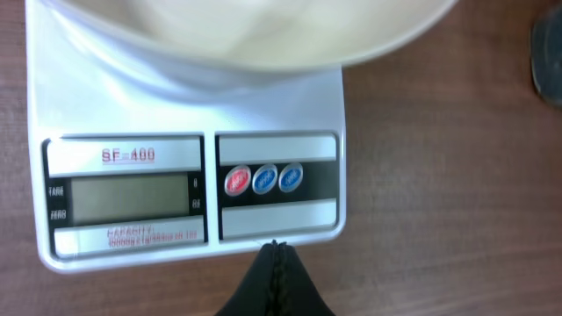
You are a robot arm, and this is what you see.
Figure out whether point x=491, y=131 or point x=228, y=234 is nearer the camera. point x=228, y=234
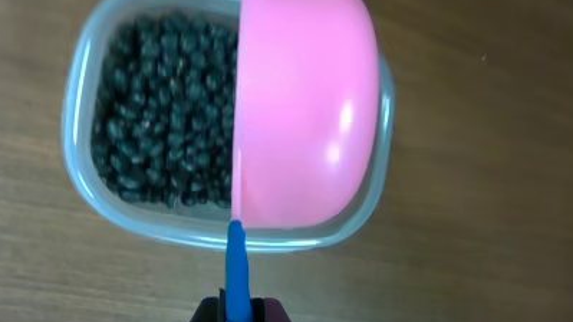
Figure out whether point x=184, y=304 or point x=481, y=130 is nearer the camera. point x=184, y=304
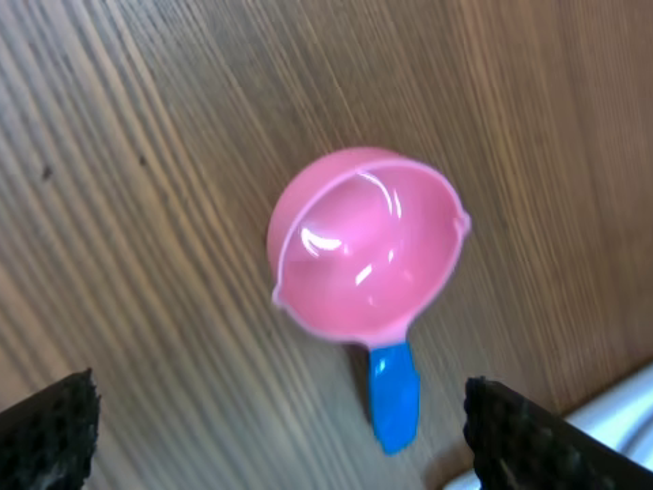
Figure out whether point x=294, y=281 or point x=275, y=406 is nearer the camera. point x=294, y=281
